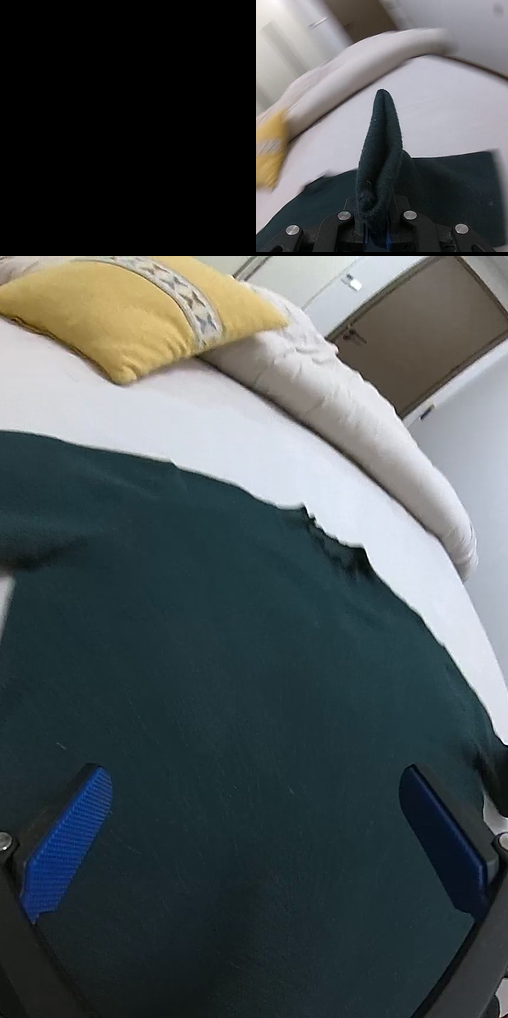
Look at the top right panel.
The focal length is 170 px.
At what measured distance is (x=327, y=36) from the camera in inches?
86.20

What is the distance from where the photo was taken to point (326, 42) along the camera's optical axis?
199.1 centimetres

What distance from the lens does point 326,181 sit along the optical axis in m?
0.451

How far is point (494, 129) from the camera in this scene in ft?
0.961

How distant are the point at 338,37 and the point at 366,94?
2025 millimetres

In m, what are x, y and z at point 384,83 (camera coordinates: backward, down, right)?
(-0.749, -0.196, 0.011)

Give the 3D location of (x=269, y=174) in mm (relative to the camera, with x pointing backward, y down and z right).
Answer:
(-652, 226, -551)

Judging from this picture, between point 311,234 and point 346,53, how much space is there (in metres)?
1.222

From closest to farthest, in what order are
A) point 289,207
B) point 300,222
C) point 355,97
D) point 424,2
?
point 300,222 → point 289,207 → point 355,97 → point 424,2

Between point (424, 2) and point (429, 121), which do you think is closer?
point (429, 121)

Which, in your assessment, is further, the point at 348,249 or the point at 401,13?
the point at 401,13

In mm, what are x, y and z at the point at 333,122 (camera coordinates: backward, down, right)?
(-752, -18, -226)

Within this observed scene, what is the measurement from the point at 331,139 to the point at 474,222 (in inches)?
22.49

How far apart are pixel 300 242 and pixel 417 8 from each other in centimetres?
217.1

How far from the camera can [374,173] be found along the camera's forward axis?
0.090 metres

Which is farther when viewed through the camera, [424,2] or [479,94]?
[424,2]

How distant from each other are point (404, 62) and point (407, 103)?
35.7 cm

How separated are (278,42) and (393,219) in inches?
96.73

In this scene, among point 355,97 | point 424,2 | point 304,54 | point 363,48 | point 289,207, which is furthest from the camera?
point 304,54

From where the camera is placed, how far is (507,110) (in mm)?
303

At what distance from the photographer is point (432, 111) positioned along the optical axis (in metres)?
0.436

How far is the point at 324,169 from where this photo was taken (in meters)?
0.516

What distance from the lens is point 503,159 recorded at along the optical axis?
0.238 m
